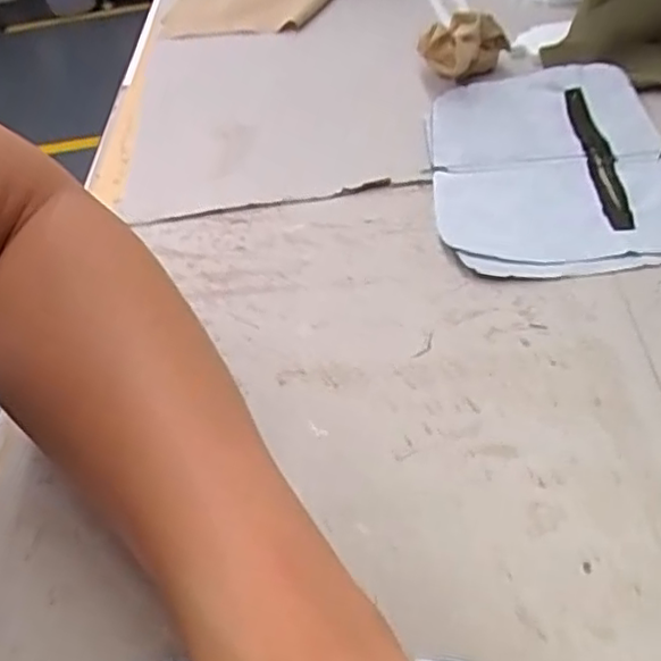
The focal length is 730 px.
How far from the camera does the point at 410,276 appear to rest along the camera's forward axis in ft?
1.224

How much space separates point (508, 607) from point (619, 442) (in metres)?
0.084

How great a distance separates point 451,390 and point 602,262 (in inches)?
4.38

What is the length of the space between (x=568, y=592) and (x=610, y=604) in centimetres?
1.4

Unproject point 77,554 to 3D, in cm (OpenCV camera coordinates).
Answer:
(-9.3, 8.3, 27.7)

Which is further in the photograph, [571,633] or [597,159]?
[597,159]

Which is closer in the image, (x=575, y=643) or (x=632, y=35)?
(x=575, y=643)

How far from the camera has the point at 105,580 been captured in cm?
26.8

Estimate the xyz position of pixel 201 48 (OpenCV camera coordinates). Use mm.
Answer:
(-125, -275, 715)

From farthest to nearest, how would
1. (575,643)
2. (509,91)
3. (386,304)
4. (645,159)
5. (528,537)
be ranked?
(509,91) > (645,159) > (386,304) > (528,537) > (575,643)

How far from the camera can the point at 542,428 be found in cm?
29.3

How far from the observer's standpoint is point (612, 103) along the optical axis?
46.5 cm

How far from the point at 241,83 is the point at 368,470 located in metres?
0.516

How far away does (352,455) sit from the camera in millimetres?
296

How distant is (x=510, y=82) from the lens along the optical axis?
0.490m

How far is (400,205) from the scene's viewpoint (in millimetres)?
421

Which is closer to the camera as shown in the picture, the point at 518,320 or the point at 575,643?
the point at 575,643

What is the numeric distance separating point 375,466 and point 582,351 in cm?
10.9

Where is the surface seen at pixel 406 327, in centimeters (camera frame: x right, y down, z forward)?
(3.6, -0.1, 34.5)

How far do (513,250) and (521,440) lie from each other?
117 mm

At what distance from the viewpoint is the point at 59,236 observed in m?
0.258

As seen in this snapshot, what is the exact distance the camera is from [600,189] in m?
0.405

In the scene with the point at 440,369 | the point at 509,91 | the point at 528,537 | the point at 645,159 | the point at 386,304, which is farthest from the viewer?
the point at 509,91
